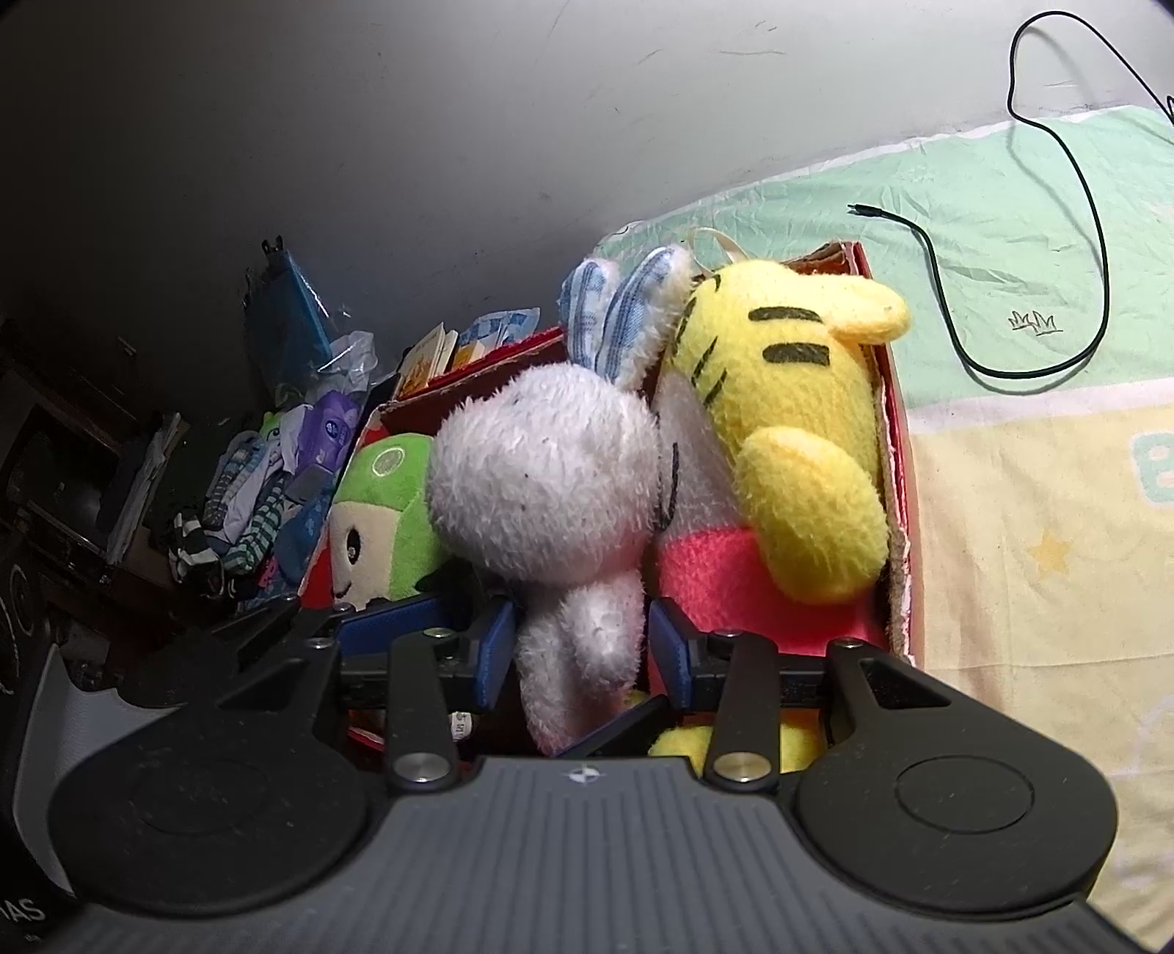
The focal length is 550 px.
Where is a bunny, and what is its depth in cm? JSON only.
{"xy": [544, 475], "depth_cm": 14.2}
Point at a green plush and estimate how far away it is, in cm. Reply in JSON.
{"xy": [385, 544], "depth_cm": 19.3}
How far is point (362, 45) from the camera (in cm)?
40.9
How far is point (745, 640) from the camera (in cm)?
9.4
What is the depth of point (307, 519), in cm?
67.9
